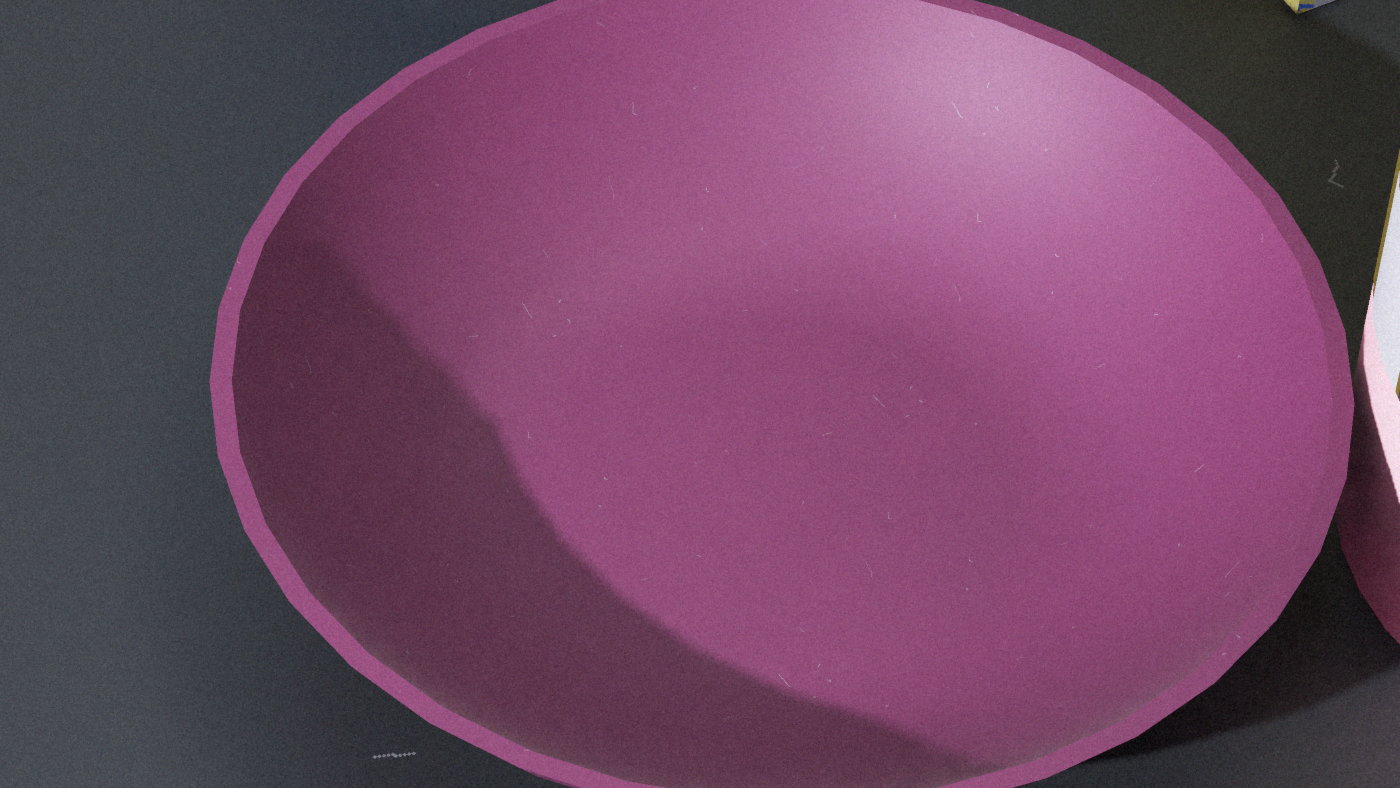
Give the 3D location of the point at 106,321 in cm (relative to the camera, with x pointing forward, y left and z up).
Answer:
(60.5, 8.8, 1.1)

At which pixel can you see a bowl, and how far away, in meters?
[782,394], 0.592 meters

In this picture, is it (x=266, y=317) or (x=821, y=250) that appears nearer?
(x=266, y=317)

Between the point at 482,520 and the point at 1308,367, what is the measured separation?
11.8 centimetres

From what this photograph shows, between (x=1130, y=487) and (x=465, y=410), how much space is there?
0.10 meters

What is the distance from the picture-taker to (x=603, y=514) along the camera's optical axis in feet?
1.89

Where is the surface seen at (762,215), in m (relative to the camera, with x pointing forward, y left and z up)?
(0.610, -0.009, 0.027)

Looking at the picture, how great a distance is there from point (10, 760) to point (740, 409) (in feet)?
0.38

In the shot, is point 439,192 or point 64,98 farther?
point 64,98

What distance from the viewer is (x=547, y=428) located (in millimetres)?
586

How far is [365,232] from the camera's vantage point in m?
0.59

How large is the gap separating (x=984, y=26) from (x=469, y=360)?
0.09 metres

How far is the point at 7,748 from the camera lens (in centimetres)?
55.2

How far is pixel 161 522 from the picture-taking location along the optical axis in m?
0.58

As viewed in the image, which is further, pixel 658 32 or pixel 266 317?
pixel 658 32

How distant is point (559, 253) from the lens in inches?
23.73

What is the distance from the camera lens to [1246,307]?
22.74 inches

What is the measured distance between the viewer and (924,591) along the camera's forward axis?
56.7 centimetres
